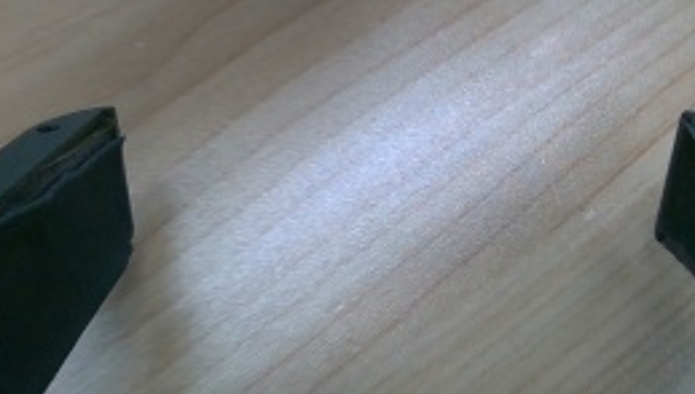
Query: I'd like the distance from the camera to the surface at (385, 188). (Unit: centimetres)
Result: 11.0
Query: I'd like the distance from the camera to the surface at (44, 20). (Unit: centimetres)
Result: 12.0
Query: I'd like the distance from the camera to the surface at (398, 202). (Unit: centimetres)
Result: 11.0
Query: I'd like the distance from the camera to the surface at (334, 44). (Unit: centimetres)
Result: 12.0
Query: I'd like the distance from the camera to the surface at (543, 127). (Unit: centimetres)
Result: 11.6
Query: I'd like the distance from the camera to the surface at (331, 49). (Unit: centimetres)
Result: 12.0
